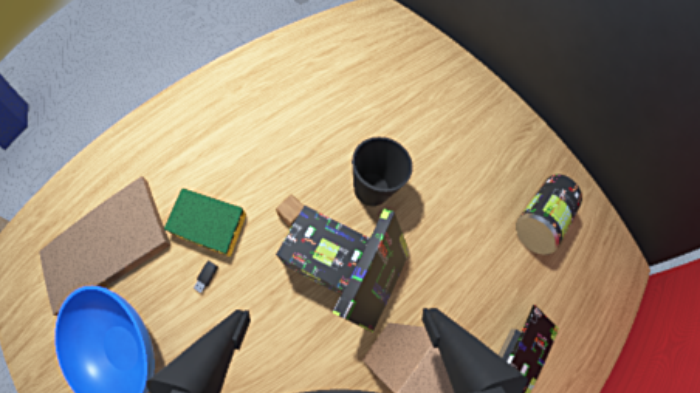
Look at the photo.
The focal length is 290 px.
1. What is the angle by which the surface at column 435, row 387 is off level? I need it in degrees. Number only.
0
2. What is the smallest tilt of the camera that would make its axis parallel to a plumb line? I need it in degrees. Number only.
23
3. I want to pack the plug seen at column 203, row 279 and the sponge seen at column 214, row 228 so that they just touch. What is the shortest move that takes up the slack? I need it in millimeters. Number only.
14
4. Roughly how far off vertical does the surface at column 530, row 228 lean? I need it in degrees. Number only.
0
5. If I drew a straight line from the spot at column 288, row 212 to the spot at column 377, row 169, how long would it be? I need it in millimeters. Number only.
131
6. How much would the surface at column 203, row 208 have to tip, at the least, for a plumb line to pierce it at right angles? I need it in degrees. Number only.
0
